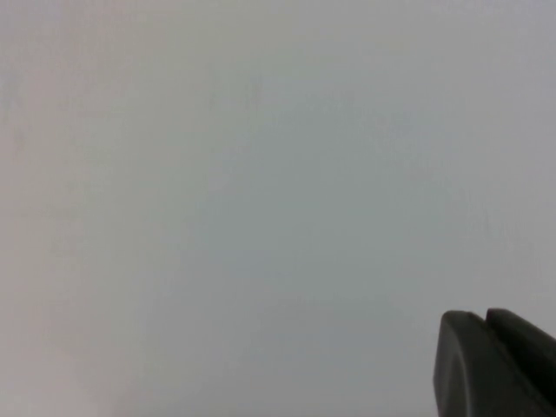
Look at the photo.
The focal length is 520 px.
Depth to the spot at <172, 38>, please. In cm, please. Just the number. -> 33.0
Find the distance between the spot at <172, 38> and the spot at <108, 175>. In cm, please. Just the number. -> 9.7
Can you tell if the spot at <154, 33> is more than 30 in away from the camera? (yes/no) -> No
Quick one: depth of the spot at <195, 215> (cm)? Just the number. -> 34.5
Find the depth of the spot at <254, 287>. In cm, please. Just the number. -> 35.1
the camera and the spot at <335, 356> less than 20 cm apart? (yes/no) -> No
